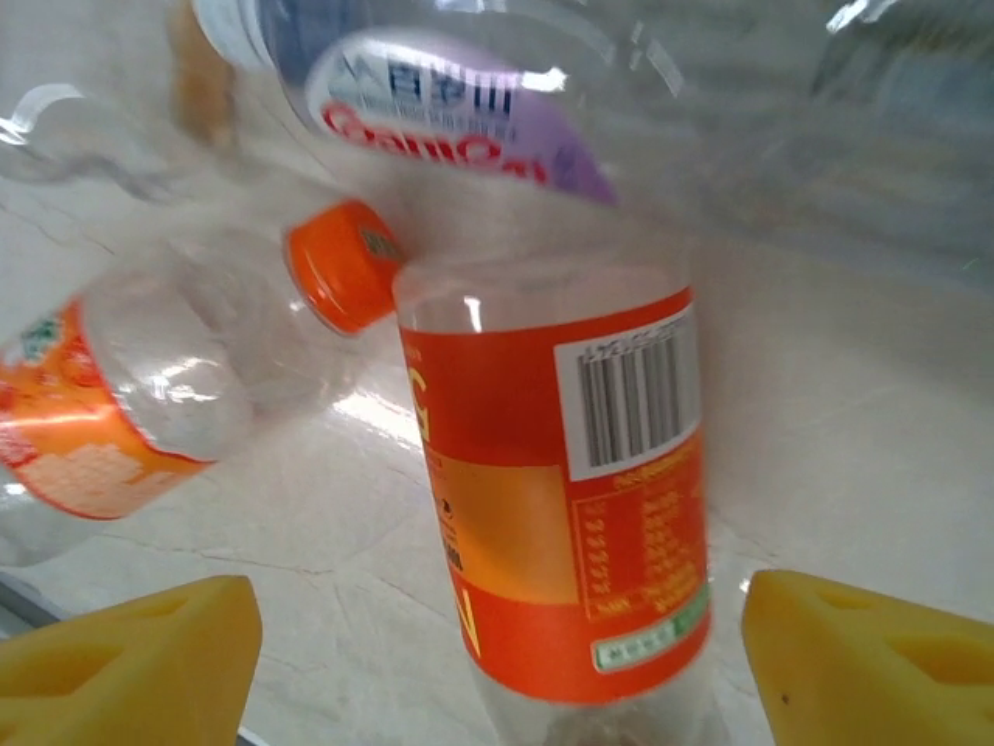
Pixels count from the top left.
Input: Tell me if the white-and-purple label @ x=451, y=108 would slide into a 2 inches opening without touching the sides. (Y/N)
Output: Y.
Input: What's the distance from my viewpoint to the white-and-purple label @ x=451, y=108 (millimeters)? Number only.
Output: 107
